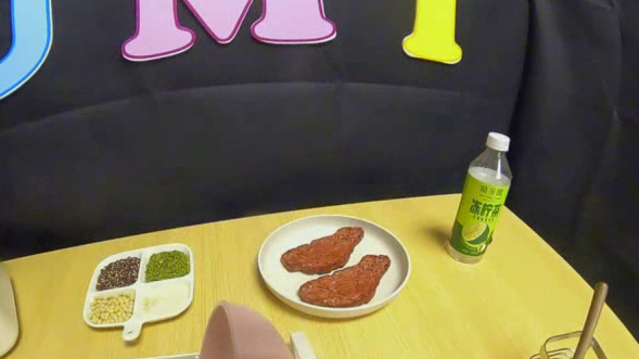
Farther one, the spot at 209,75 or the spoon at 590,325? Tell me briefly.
That's the spot at 209,75.
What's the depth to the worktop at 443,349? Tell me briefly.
Roughly 0.332 meters.
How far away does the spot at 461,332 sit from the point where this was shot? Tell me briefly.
It's about 0.356 meters away.
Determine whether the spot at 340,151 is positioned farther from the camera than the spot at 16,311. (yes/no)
Yes
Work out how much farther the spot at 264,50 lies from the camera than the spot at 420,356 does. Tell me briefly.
Looks like 0.242 meters.
